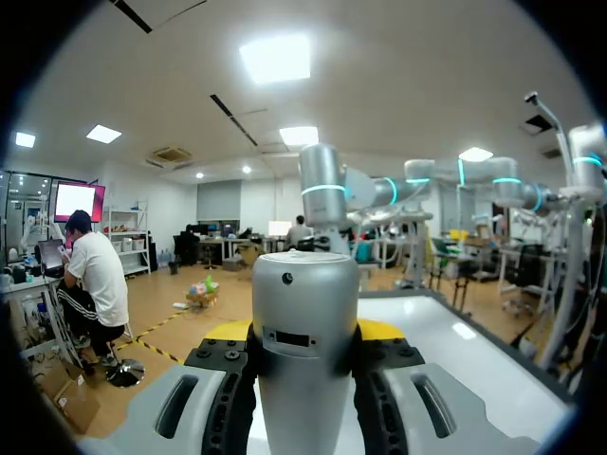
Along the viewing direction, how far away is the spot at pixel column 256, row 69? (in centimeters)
139.8 cm
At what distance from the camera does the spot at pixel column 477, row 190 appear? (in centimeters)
375.1 cm
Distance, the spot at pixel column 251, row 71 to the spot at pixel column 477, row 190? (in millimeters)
5478 mm
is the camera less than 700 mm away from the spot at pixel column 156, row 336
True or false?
false
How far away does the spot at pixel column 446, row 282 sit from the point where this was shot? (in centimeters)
306.9 cm
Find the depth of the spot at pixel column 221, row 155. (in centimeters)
377.6 cm
